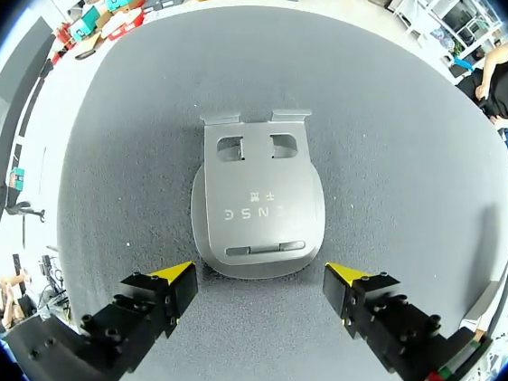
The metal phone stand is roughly 83 millimeters across.
